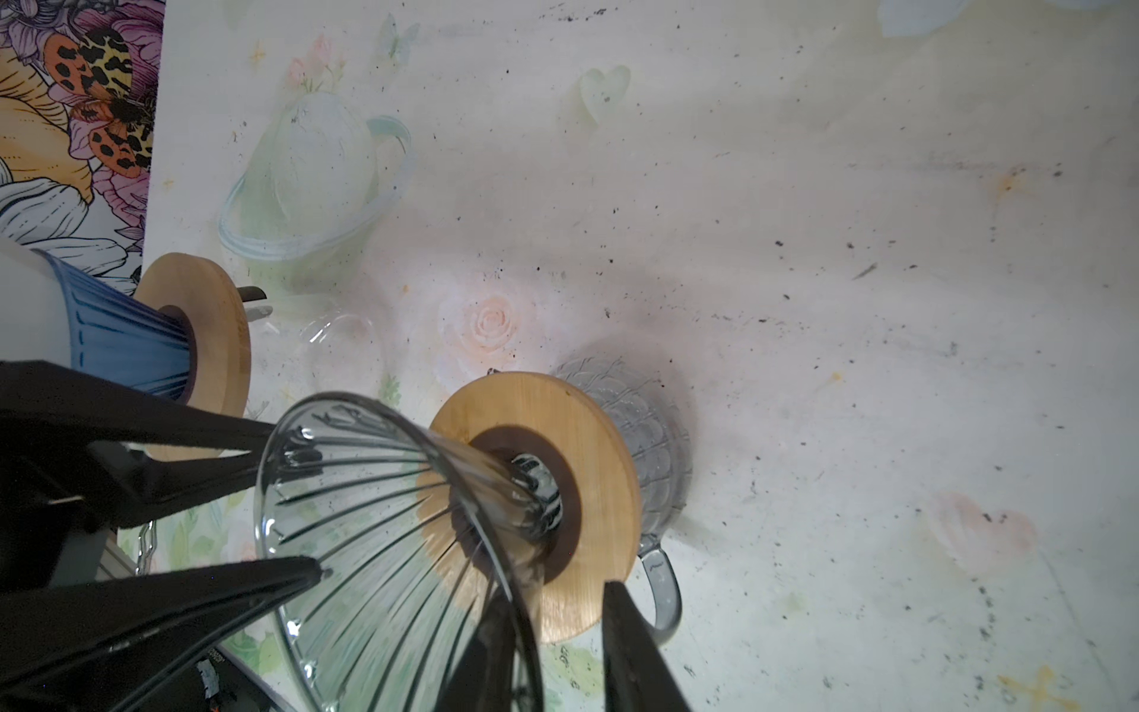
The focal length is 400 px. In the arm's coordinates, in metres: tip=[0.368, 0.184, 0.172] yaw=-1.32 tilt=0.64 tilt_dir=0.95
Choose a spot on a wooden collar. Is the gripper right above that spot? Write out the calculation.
Wooden collar: at (592, 444)
Where the gripper would land: (617, 530)
Error right in the image: about -0.010 m
Error up in the image: about 0.027 m
Image right, in the arm's axes = (cos(yaw), sin(yaw)) = (cos(-1.32), sin(-1.32)) = (0.248, -0.969)
Image up, in the arm's axes = (-sin(yaw), cos(yaw)) = (0.969, 0.248)
Move = error right * image right + error up * image up = -0.010 * (0.248, -0.969) + 0.027 * (0.969, 0.248) = (0.024, 0.016) m
Goal = tip + move = (0.368, 0.184) + (0.024, 0.016) = (0.392, 0.200) m
Distance to move = sqrt(0.024^2 + 0.016^2) = 0.029 m
Lined up (within 0.02 m)? 0.029 >= 0.02, so no
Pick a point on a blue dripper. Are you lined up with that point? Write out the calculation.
Blue dripper: at (123, 333)
Where the gripper would land: (617, 530)
Error right in the image: about -0.240 m
Error up in the image: about 0.073 m
Image right, in the arm's axes = (cos(yaw), sin(yaw)) = (cos(-1.32), sin(-1.32)) = (0.248, -0.969)
Image up, in the arm's axes = (-sin(yaw), cos(yaw)) = (0.969, 0.248)
Move = error right * image right + error up * image up = -0.240 * (0.248, -0.969) + 0.073 * (0.969, 0.248) = (0.011, 0.251) m
Goal = tip + move = (0.368, 0.184) + (0.011, 0.251) = (0.379, 0.435) m
Distance to move = sqrt(0.011^2 + 0.251^2) = 0.251 m
Lined up (within 0.02 m)? 0.251 >= 0.02, so no
